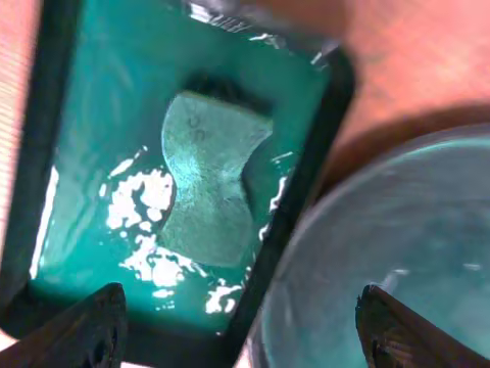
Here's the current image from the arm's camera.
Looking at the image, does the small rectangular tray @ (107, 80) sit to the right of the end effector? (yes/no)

No

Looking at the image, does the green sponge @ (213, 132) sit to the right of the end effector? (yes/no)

No

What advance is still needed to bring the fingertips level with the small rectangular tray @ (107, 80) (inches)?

I'd say 6.6 inches.

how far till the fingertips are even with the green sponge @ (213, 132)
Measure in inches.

5.5 inches along the approach axis.

